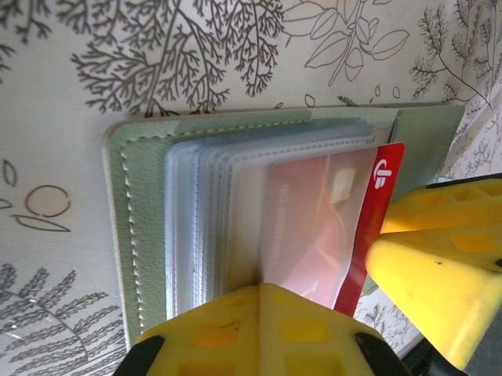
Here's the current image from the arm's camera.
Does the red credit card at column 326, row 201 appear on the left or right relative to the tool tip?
Right
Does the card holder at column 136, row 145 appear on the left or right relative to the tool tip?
Left
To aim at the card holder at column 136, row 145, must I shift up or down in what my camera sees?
Up
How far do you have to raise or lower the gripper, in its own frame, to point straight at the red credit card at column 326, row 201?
0.026 metres up
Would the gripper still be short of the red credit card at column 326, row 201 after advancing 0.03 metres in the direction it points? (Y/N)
N
